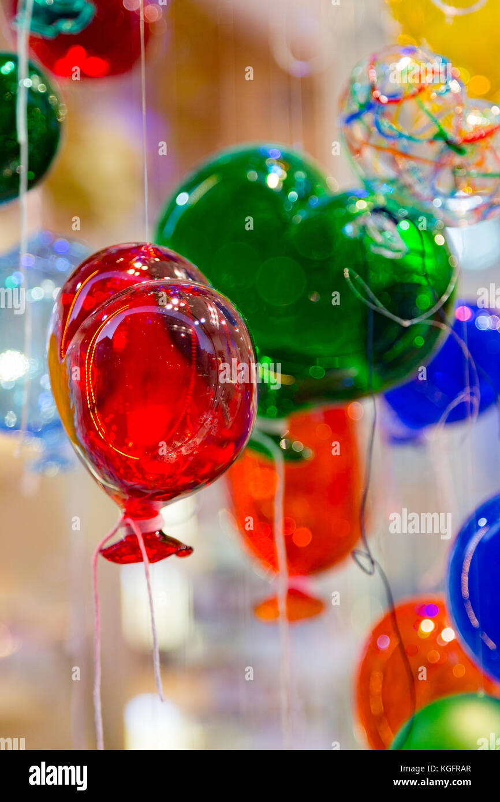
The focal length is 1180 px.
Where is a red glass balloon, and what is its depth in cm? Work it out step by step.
Position in the image: (148, 382)
Endpoints: (133, 244), (169, 553)
Span in the image = sqrt((169 - 133)^2 + (553 - 244)^2) = 311 px
Real span: about 10.3 cm
Distance from the camera = focal length * real span / span in the image = 1180 * 10.3 / 311 = 39.1 cm
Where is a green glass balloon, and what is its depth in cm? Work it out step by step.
Position in the image: (306, 277)
Endpoints: (195, 172), (417, 366)
Span in the image = sqrt((417 - 195)^2 + (366 - 172)^2) = 295 px
Real span: about 11.9 cm
Distance from the camera = focal length * real span / span in the image = 1180 * 11.9 / 295 = 47.6 cm
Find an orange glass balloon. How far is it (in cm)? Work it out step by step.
Position in the image: (303, 501)
Endpoints: (275, 617), (323, 409)
Span in the image = sqrt((323 - 275)^2 + (617 - 409)^2) = 213 px
Real span: about 10.2 cm
Distance from the camera = focal length * real span / span in the image = 1180 * 10.2 / 213 = 56.5 cm
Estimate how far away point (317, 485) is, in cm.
55.6
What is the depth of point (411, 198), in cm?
48.3
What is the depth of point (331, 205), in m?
0.475
